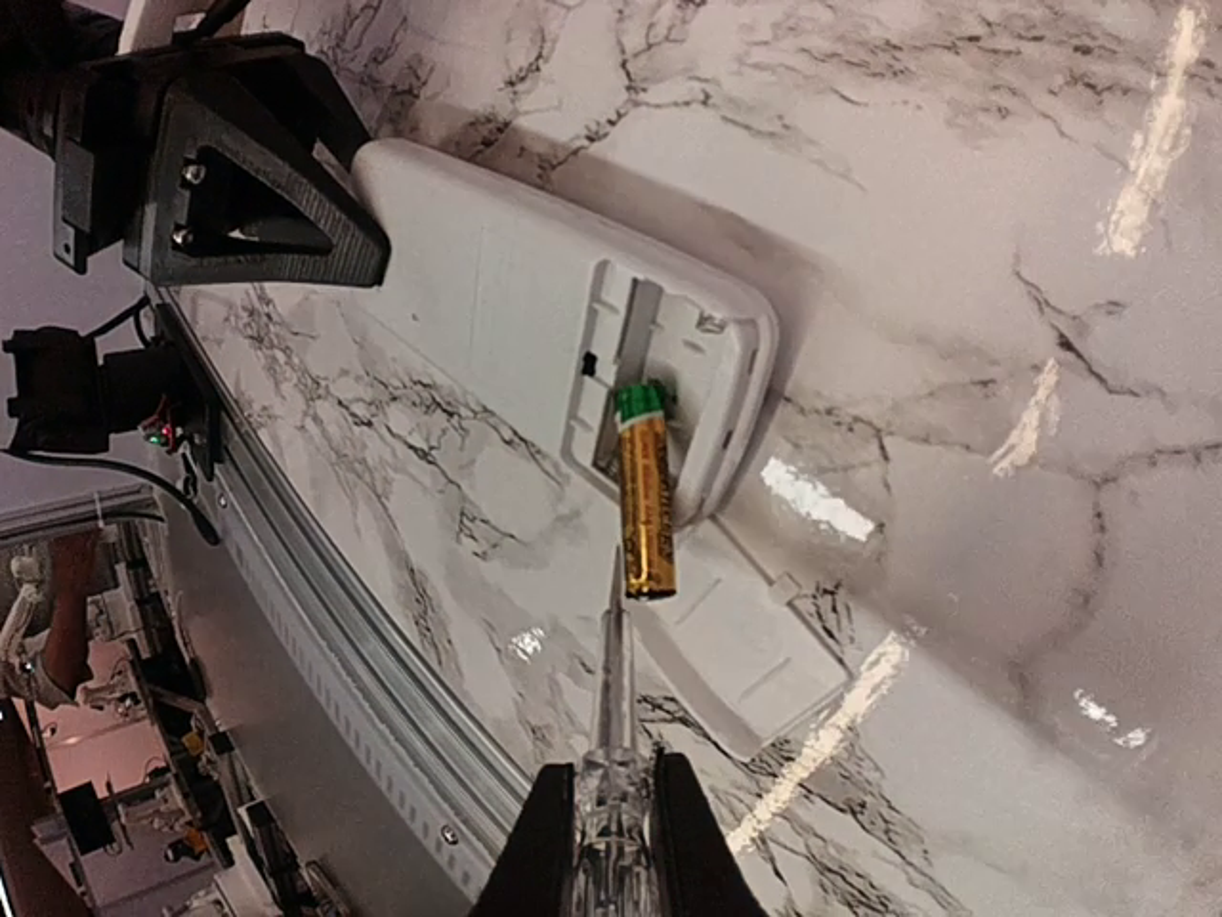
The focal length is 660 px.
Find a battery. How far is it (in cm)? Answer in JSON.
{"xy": [638, 402], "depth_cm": 12.9}
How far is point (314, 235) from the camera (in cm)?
17.2
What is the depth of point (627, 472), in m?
0.126
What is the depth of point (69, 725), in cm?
254.6
